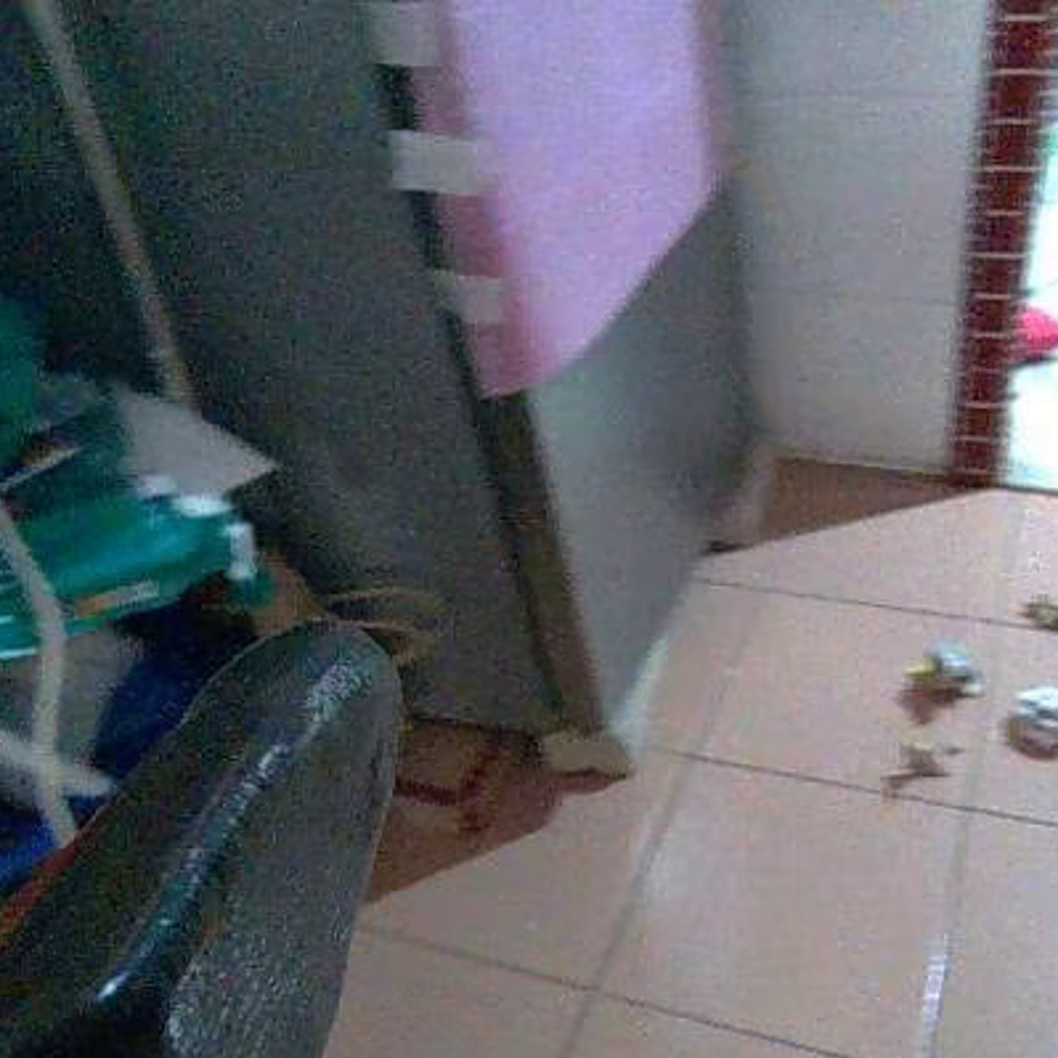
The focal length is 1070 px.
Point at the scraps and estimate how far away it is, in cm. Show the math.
Pixel: (1043, 717)
Endpoints: (1033, 757), (1055, 689)
Span in pixels = √((1055 - 1033)² + (757 - 689)²) = 71 px
True span ≈ 7.4 cm
Distance from the camera = focal length × true span / span in pixels = 1070 × 7.4 / 71 = 111.5 cm
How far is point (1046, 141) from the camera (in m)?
1.135
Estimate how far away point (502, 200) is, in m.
0.713
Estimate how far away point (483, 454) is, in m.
0.844
